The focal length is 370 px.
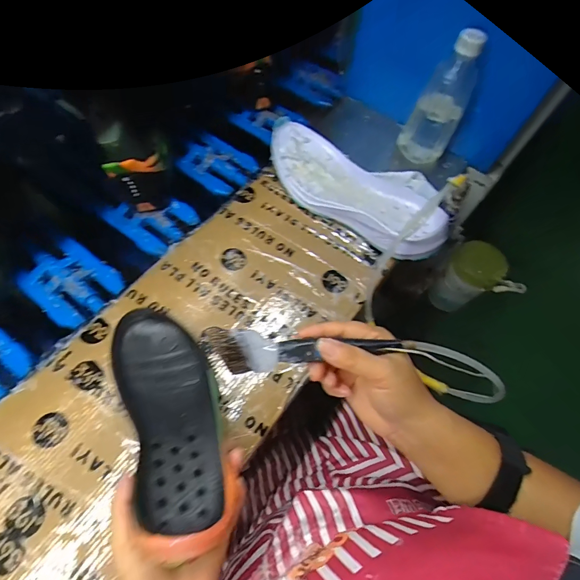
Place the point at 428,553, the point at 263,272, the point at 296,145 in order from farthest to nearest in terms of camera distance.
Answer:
the point at 296,145, the point at 263,272, the point at 428,553

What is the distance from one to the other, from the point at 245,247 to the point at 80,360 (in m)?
0.232

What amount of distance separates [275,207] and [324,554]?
15.60 inches

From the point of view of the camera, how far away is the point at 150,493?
0.947 ft

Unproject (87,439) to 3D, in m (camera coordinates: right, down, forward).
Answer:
(-0.204, 0.150, 0.369)

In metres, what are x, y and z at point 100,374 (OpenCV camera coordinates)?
(-0.205, 0.091, 0.396)

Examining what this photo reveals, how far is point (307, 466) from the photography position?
0.531 m

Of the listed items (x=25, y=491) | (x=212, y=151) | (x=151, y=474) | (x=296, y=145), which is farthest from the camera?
(x=212, y=151)

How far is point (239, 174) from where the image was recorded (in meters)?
0.587

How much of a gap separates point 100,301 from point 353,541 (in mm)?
398

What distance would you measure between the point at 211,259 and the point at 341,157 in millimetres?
241

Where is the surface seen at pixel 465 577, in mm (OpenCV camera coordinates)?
(99, 162, 207)

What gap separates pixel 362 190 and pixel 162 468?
41.1 centimetres

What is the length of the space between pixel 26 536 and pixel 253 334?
286 mm

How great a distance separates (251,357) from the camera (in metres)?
0.287

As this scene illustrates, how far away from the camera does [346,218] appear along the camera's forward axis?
1.628 feet

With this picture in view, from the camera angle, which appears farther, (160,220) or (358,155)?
(358,155)

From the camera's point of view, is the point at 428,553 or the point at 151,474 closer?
the point at 428,553

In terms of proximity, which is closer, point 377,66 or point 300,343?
point 300,343

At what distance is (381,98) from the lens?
22.75 inches

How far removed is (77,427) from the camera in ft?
1.223

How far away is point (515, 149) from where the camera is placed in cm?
56.0

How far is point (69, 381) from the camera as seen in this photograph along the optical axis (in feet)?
1.288
